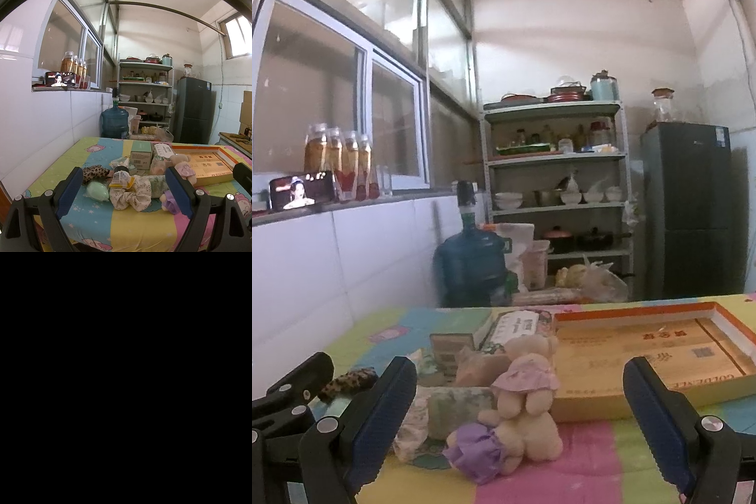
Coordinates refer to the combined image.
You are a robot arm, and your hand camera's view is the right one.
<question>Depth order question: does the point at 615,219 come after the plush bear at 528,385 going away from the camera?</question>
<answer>Yep</answer>
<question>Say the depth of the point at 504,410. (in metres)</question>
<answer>Estimated at 0.252 metres.</answer>
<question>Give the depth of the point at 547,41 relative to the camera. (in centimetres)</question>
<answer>It's about 219.1 centimetres away.</answer>
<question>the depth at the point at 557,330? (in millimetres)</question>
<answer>Maybe 497 millimetres.</answer>
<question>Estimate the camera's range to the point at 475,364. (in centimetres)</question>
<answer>31.8 centimetres or so.</answer>
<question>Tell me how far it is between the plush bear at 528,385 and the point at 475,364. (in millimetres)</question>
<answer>Approximately 79 millimetres.</answer>
